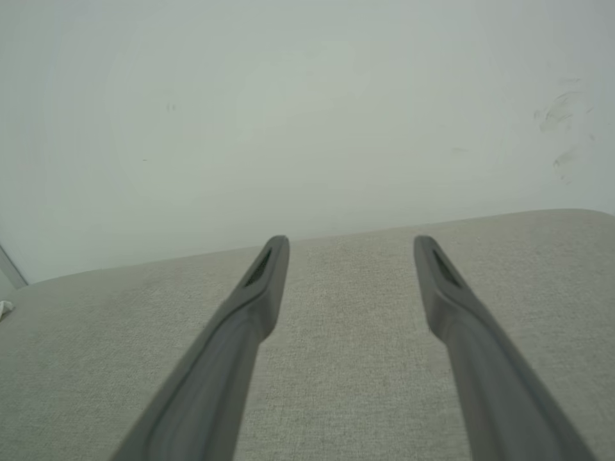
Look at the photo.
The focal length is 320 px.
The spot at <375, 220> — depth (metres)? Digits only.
0.681
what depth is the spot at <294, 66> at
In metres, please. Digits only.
0.583
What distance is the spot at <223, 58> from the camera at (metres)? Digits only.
0.602
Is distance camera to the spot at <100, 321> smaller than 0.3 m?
nope
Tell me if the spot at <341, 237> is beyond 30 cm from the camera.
yep
